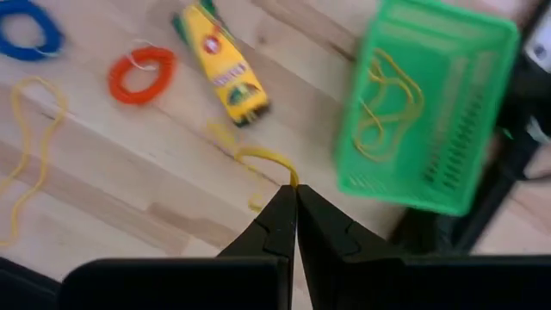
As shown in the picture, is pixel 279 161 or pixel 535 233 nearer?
pixel 279 161

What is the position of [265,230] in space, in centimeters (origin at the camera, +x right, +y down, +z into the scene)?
(-0.2, 1.9, 7.0)

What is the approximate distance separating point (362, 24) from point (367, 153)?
119mm

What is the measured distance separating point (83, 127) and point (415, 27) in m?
0.295

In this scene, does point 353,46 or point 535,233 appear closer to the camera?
point 353,46

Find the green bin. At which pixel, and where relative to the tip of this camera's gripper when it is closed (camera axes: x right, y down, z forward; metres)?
(430, 112), offset (0.140, -0.059, 0.160)

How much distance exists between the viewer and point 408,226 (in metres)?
0.274

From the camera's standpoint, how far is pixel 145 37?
0.775 feet

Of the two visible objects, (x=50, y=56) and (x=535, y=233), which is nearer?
(x=50, y=56)

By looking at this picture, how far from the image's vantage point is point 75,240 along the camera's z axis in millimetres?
253

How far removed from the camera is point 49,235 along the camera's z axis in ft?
0.822

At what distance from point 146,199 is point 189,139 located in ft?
0.223

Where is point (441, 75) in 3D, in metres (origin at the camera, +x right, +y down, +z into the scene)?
(0.158, -0.075, 0.265)

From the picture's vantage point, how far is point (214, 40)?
228 millimetres

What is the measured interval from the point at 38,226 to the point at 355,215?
0.965ft

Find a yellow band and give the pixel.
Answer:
(268, 156)

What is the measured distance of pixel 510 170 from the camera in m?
0.270

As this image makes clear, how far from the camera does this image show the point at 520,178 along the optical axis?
268 millimetres

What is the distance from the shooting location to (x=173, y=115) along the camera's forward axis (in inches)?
9.73
